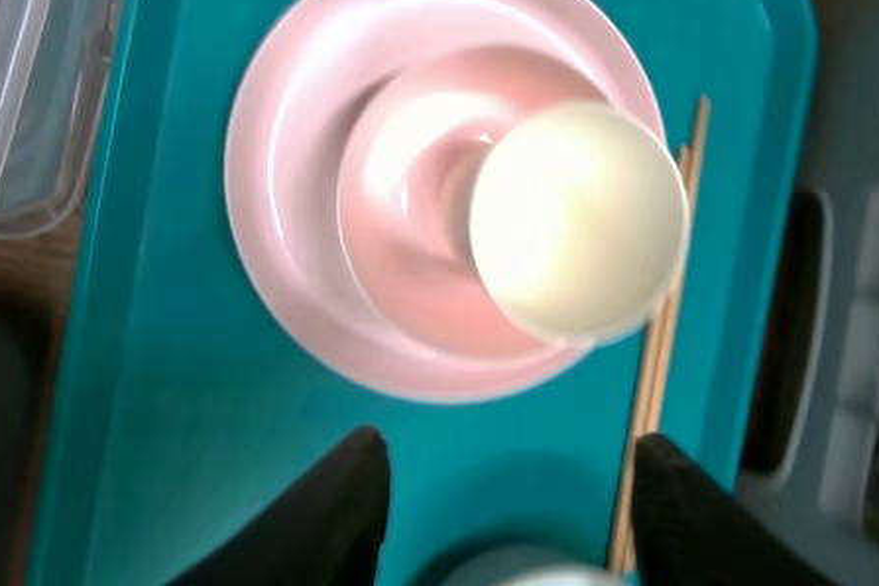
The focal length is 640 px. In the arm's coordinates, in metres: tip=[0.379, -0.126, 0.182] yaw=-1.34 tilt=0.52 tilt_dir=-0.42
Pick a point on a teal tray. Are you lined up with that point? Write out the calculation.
Teal tray: at (203, 410)
Where the gripper would land: (380, 307)
Error right in the picture ≈ -0.065 m
Error up in the picture ≈ -0.047 m
Picture right, in the arm's axes = (cos(yaw), sin(yaw)) = (cos(-1.34), sin(-1.34)) = (0.229, -0.973)
Picture up, in the arm's axes = (-sin(yaw), cos(yaw)) = (0.973, 0.229)
Move = error right · picture right + error up · picture up = -0.065 · (0.229, -0.973) + (-0.047) · (0.973, 0.229) = (-0.061, 0.052) m
Target = tip + move = (0.379, -0.126) + (-0.061, 0.052) = (0.318, -0.074) m
Length of the move = √((-0.061)² + 0.052²) = 0.080 m
Lined up (within 0.02 m)? 0.080 ≥ 0.02, so no
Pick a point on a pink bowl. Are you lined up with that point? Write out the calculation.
Pink bowl: at (447, 107)
Where the gripper would land: (380, 307)
Error right in the picture ≈ 0.032 m
Error up in the picture ≈ 0.078 m
Picture right, in the arm's axes = (cos(yaw), sin(yaw)) = (cos(-1.34), sin(-1.34)) = (0.229, -0.973)
Picture up, in the arm's axes = (-sin(yaw), cos(yaw)) = (0.973, 0.229)
Move = error right · picture right + error up · picture up = 0.032 · (0.229, -0.973) + 0.078 · (0.973, 0.229) = (0.083, -0.013) m
Target = tip + move = (0.379, -0.126) + (0.083, -0.013) = (0.462, -0.139) m
Length of the move = √(0.083² + (-0.013)²) = 0.084 m
Lined up (within 0.02 m)? 0.084 ≥ 0.02, so no
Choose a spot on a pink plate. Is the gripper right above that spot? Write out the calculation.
Pink plate: at (425, 2)
Where the gripper would land: (380, 307)
Error right in the picture ≈ 0.022 m
Error up in the picture ≈ 0.119 m
Picture right, in the arm's axes = (cos(yaw), sin(yaw)) = (cos(-1.34), sin(-1.34)) = (0.229, -0.973)
Picture up, in the arm's axes = (-sin(yaw), cos(yaw)) = (0.973, 0.229)
Move = error right · picture right + error up · picture up = 0.022 · (0.229, -0.973) + 0.119 · (0.973, 0.229) = (0.121, 0.006) m
Target = tip + move = (0.379, -0.126) + (0.121, 0.006) = (0.500, -0.120) m
Length of the move = √(0.121² + 0.006²) = 0.121 m
Lined up (within 0.02 m)? 0.121 ≥ 0.02, so no
